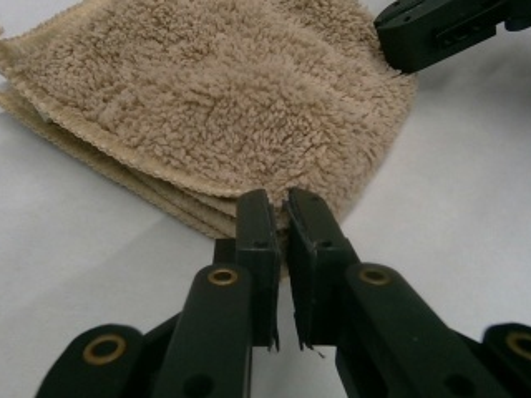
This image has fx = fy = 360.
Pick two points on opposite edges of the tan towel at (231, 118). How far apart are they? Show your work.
True span: about 14.1 cm
Edges: (19, 118), (404, 118)
Apparent span = 404 - 19 = 385 px
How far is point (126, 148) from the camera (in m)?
0.103
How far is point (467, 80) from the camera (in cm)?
18.3
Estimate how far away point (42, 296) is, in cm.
10.2
